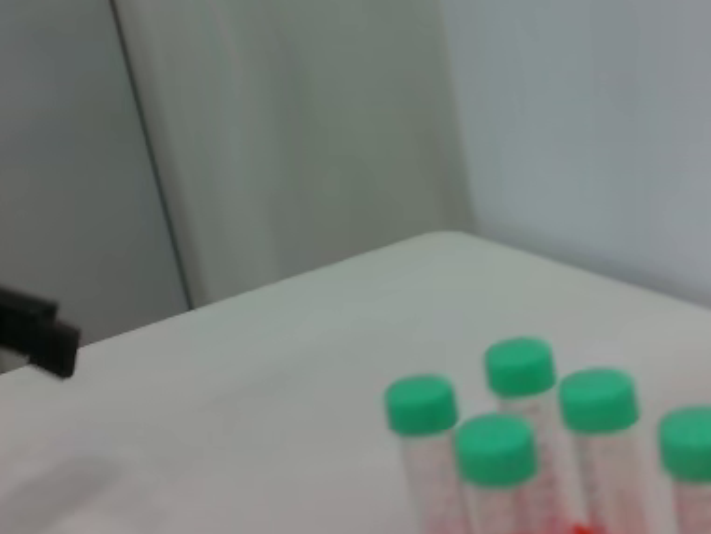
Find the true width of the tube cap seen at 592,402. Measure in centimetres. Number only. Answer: 2.0
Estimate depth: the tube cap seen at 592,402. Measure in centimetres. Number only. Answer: 31.0
